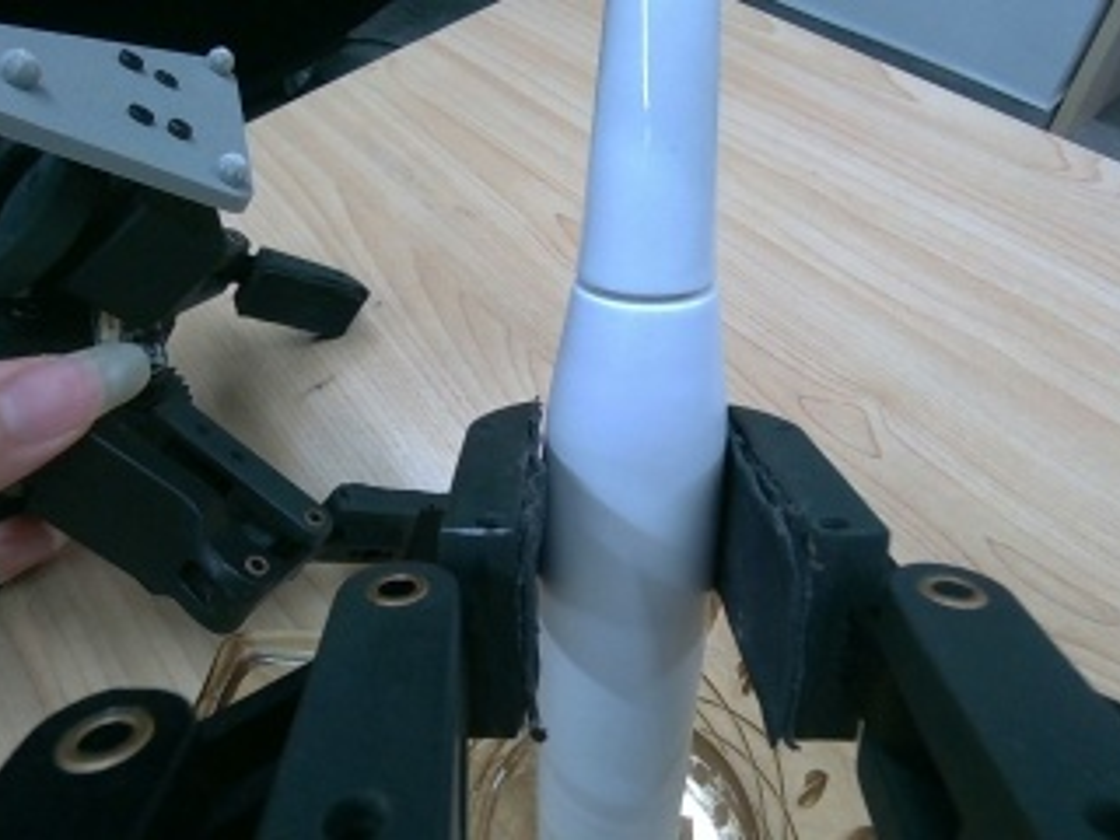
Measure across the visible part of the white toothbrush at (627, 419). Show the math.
Physical size ~ 2.1 cm
Edge pixels: (548, 417), (726, 422)
Size in the image = sqrt((726 - 548)**2 + (422 - 417)**2) = 178 px
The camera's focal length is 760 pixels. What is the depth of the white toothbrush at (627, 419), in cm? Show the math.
Depth = focal length * physical size / size in the image = 760 * 2.1 / 178 = 9.0 cm
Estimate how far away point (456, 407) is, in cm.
25.8
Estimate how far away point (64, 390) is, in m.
0.15
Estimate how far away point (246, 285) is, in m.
0.25
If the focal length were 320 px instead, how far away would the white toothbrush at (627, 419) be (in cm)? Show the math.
Depth = focal length * physical size / size in the image = 320 * 2.1 / 178 = 3.8 cm
